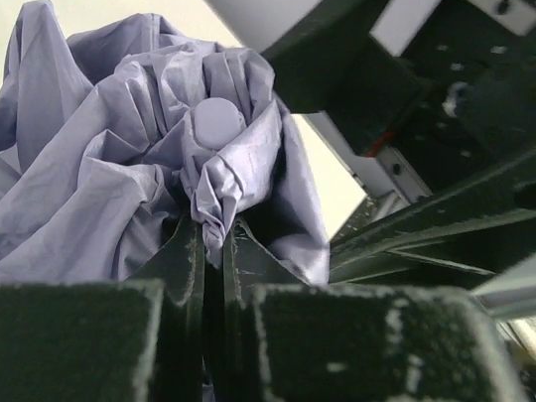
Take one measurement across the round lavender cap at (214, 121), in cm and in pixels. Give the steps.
Physical size ≈ 1.8 cm
Edge pixels: (195, 137), (234, 106)
Size in pixels = √((234 − 195)² + (137 − 106)²) = 50 px
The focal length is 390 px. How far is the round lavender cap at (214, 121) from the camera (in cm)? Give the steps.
Distance = focal length × physical size / size in pixels = 390 × 1.8 / 50 = 14.0 cm
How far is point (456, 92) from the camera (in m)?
0.17
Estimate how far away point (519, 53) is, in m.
0.15
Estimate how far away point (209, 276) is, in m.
0.09
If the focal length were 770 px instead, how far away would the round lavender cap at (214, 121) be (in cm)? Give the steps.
Distance = focal length × physical size / size in pixels = 770 × 1.8 / 50 = 27.7 cm
